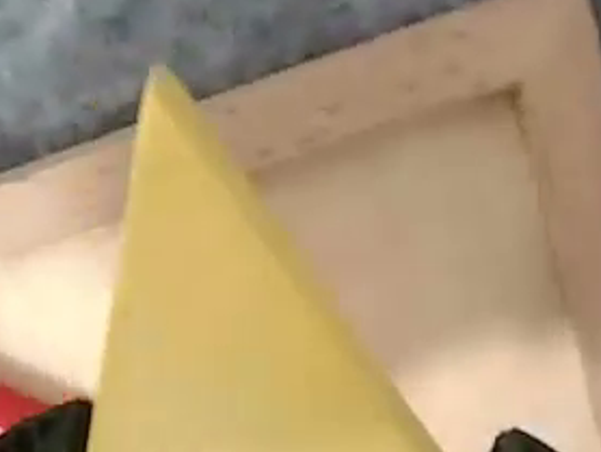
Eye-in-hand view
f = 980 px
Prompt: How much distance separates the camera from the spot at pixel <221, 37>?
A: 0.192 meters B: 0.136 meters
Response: B

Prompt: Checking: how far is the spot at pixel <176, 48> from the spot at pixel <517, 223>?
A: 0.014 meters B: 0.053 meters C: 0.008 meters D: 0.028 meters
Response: B

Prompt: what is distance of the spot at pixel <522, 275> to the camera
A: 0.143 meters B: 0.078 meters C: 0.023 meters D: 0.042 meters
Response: A

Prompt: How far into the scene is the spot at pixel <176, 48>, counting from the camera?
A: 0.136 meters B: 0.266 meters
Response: A

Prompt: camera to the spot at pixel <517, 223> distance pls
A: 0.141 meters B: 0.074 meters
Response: A

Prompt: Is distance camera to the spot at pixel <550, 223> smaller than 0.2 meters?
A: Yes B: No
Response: A

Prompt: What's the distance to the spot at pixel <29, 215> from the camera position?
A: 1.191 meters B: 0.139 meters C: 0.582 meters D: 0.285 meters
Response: B

